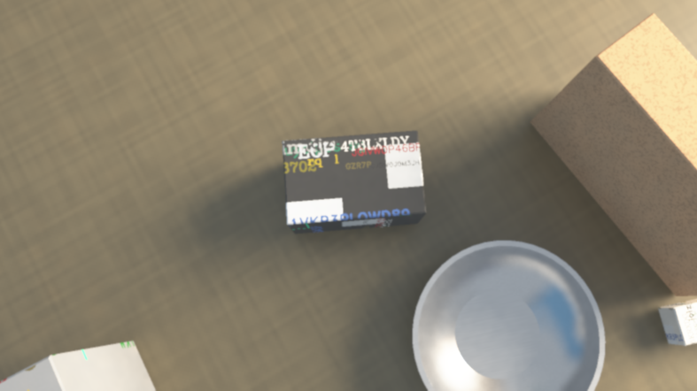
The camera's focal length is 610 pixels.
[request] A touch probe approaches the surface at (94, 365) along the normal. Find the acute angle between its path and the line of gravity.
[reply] ~90 deg
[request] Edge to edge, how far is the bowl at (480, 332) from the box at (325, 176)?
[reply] ~1 in
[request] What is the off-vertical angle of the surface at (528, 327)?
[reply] ~90 deg
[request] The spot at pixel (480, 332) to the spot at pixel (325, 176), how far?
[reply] ~5 in
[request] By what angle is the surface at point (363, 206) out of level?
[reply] ~0 deg
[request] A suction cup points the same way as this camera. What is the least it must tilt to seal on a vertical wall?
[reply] ~80 deg
